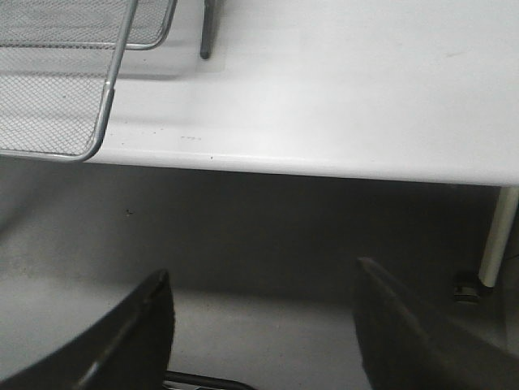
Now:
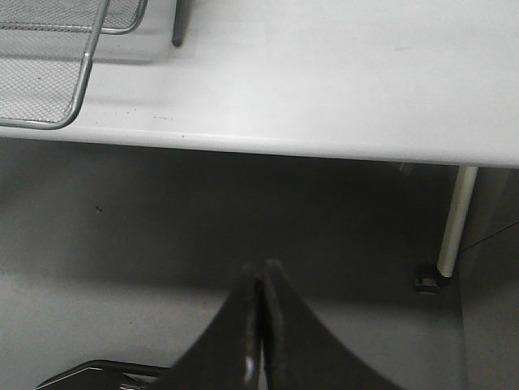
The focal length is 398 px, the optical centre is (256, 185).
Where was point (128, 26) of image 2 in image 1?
[154, 41]
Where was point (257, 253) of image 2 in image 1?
[286, 258]
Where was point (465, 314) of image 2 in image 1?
[508, 327]
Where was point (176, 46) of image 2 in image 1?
[204, 59]
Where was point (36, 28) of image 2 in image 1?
[60, 45]
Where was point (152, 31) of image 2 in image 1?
[179, 42]
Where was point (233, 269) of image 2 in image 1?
[262, 274]
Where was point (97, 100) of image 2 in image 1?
[123, 119]
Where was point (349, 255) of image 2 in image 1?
[383, 261]
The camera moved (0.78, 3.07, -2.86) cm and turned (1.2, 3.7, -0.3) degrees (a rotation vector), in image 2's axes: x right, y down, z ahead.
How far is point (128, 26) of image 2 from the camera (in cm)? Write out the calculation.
In image 1: (154, 41)
Lens distortion: small
Corrected for the turn = (154, 41) rotated by (-1.2, -3.7, 0.3) degrees = (128, 47)
Disparity in y = 47 - 26 = 21 px
Pixels from centre = 47 - 185 = -138 px
Depth = (focal length · move down - pixels from centre · move ahead) / disparity = (398 · 3.07 - (-138) · (-2.86)) / 21 = (1221.86 - 394.68) / 21 = 827.18 / 21 = 39.4 cm
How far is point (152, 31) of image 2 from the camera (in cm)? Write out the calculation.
In image 1: (179, 42)
Lens distortion: small
Corrected for the turn = (179, 42) rotated by (-1.2, -3.7, 0.3) degrees = (153, 49)
Disparity in y = 49 - 31 = 18 px
Pixels from centre = 49 - 185 = -136 px
Depth = (focal length · move down - pixels from centre · move ahead) / disparity = (398 · 3.07 - (-136) · (-2.86)) / 18 = (1221.86 - 388.96) / 18 = 832.9 / 18 = 46.3 cm
